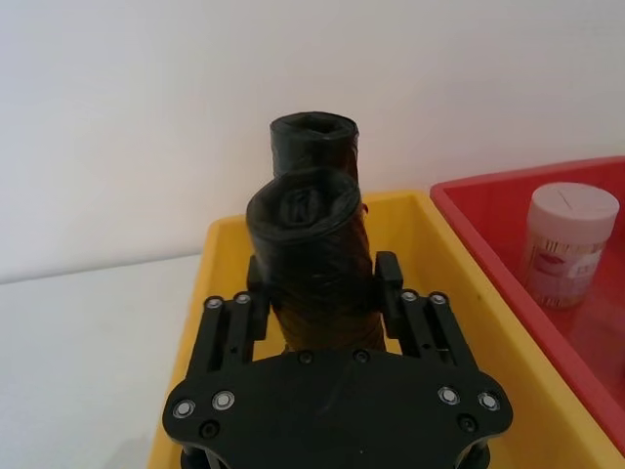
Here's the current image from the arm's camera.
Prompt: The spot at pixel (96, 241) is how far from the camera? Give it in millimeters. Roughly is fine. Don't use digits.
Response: Four hundred thirty-seven millimetres

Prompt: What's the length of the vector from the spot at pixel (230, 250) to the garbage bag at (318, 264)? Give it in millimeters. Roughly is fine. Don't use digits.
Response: Two hundred seventeen millimetres

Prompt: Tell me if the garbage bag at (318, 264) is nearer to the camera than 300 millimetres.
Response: Yes

